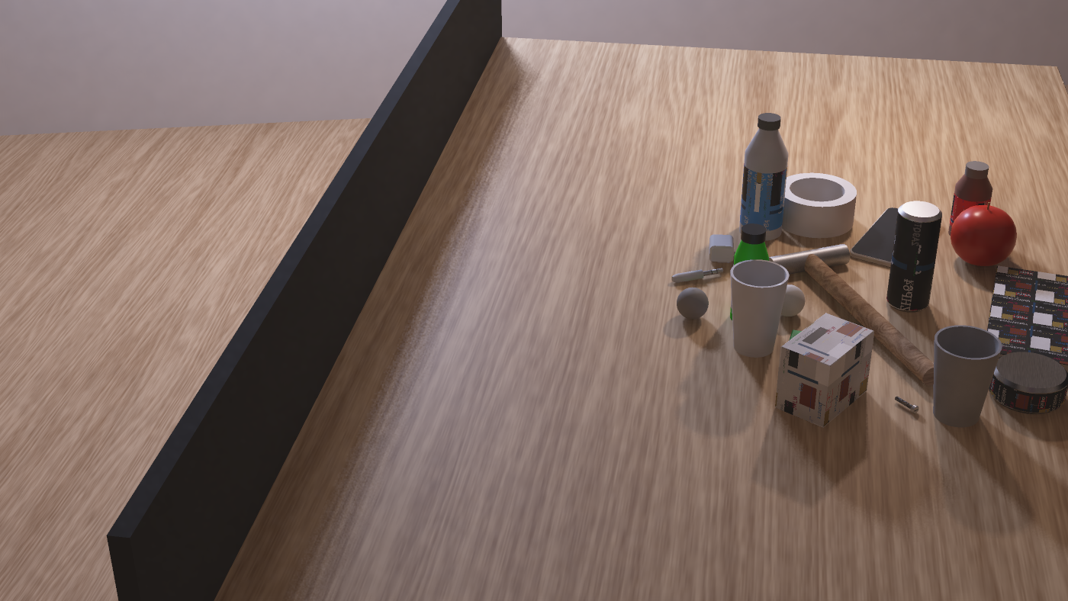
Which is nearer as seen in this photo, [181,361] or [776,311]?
[776,311]

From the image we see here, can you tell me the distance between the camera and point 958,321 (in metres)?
1.877

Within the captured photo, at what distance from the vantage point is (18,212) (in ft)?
13.800

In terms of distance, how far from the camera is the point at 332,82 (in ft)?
15.433

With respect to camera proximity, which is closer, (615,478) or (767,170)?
(615,478)

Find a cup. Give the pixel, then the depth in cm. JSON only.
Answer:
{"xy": [757, 305], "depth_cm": 176.0}

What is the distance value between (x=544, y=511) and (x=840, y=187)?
2.602 ft

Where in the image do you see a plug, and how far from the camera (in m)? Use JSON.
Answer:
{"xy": [721, 249], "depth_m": 1.998}

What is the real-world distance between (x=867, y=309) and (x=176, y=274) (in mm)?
2441

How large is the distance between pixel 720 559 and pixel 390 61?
3419mm

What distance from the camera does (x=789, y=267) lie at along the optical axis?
1.966 meters

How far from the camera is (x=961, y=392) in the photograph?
164.8 centimetres

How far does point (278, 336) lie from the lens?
5.144 feet

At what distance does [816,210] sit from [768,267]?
283mm

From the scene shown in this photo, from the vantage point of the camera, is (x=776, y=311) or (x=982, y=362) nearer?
(x=982, y=362)

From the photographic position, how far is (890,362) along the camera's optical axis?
5.887ft

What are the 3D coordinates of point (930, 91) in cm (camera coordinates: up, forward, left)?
(35.2, 253.1, -66.6)

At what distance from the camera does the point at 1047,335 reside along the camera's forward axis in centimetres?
181.3

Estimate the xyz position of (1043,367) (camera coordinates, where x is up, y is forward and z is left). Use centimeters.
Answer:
(-7.6, 172.0, -58.3)
